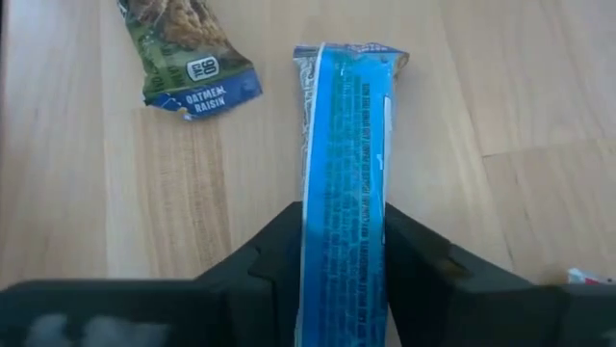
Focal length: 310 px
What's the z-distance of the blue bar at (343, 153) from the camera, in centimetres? It's about 9.6 centimetres away.
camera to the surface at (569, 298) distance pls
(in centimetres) It's 3.4 centimetres away.
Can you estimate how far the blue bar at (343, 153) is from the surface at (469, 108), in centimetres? Approximately 5.3 centimetres.
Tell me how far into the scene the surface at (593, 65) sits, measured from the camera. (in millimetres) It's roughly 112 millimetres from the lens.
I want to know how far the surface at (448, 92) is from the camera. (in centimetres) Maybe 11.3 centimetres.
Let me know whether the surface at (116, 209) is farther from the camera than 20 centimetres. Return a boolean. False
